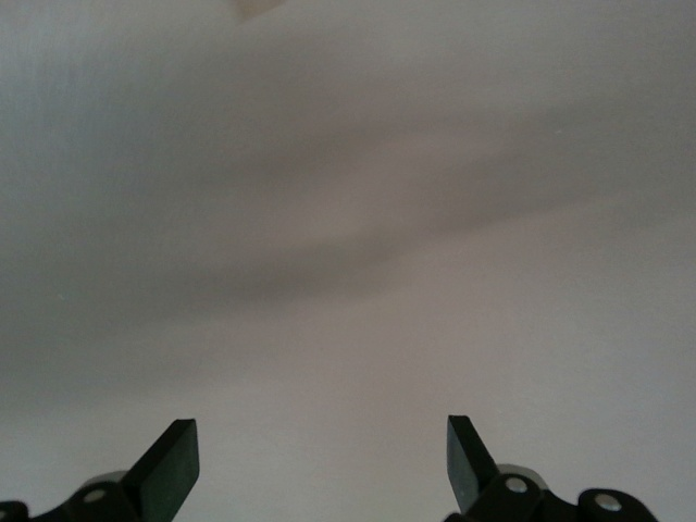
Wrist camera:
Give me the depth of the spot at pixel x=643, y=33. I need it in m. Around 0.187 metres
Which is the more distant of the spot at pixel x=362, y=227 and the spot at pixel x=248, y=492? The spot at pixel x=248, y=492
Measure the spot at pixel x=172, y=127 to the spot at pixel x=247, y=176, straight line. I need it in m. Around 0.042 metres
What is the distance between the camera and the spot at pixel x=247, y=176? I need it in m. Around 0.220 metres
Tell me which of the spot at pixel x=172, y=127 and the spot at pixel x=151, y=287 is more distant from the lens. The spot at pixel x=151, y=287
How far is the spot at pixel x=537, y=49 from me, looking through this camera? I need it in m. Around 0.190 metres
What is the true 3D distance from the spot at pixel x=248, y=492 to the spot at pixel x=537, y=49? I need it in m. Around 0.400 metres
